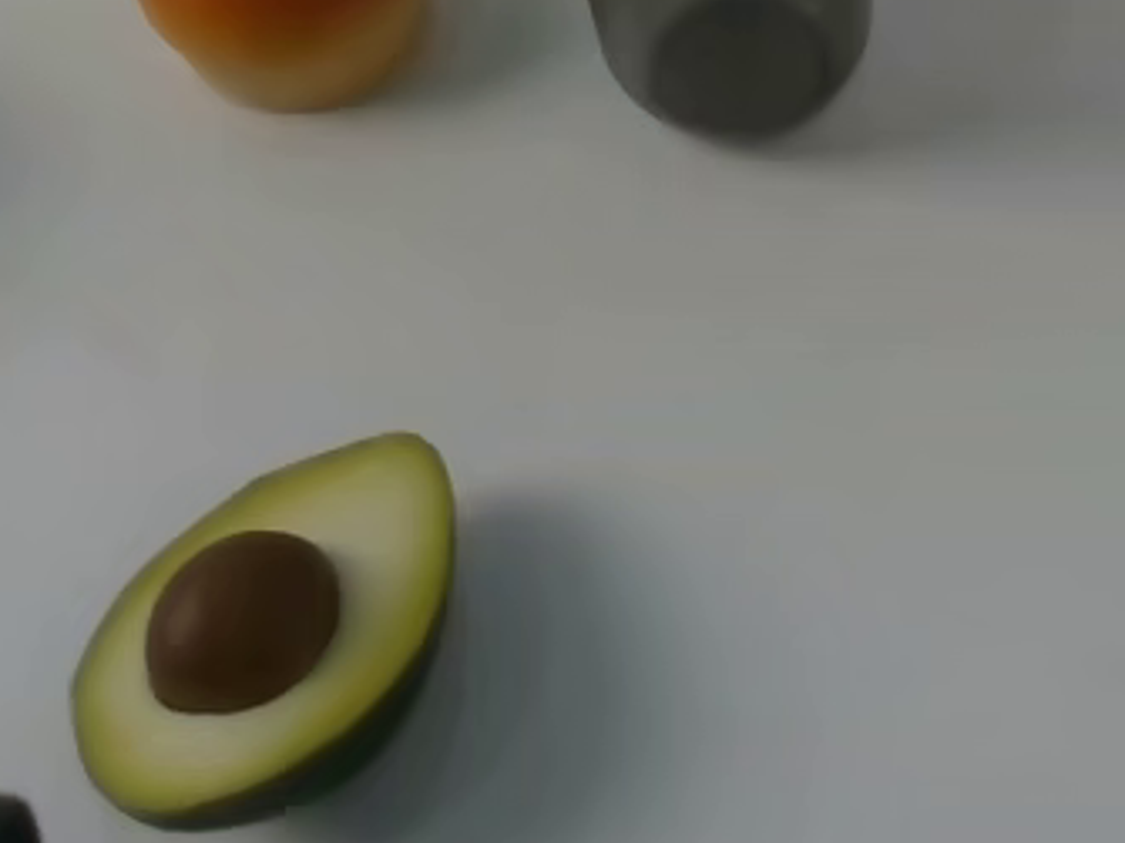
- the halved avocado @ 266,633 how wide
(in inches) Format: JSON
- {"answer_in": 3.2}
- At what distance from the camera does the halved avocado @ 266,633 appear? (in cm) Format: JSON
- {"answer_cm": 37.3}
